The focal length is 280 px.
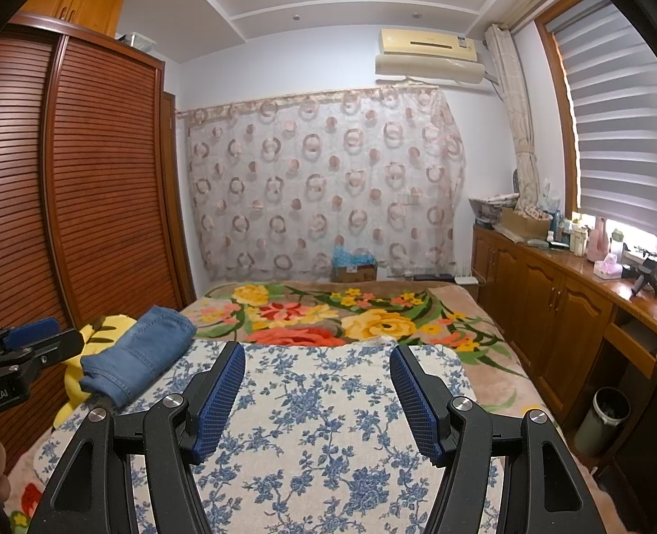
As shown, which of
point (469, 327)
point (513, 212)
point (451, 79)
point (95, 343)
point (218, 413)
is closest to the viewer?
point (218, 413)

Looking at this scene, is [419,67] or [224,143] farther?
[224,143]

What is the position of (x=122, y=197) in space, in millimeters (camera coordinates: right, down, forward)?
(-902, -313, 949)

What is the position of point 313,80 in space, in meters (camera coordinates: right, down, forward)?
(-0.104, -1.505, 1.879)

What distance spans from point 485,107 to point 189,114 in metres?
2.57

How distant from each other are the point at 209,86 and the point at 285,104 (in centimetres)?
77.0

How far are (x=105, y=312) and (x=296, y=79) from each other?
210.3 cm

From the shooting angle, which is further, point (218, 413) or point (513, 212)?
point (513, 212)

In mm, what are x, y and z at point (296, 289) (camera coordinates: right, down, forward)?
(-176, 122, 1529)

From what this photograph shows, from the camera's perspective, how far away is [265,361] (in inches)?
19.44

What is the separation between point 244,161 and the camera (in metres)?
2.08

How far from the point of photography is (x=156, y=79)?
103.1 centimetres

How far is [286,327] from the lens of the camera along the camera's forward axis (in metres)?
1.17

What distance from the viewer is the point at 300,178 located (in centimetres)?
210.7

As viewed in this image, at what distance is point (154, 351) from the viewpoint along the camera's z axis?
1.447 ft

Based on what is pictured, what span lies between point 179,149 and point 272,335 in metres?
1.96

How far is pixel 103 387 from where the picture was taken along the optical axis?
0.32 meters

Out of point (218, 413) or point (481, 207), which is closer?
point (218, 413)

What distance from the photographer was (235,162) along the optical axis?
2086 millimetres

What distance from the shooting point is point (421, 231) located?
6.961 feet

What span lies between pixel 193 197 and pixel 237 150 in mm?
570

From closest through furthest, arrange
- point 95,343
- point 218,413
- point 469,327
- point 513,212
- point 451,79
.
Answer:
1. point 218,413
2. point 95,343
3. point 469,327
4. point 513,212
5. point 451,79

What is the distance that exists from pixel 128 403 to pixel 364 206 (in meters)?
2.03
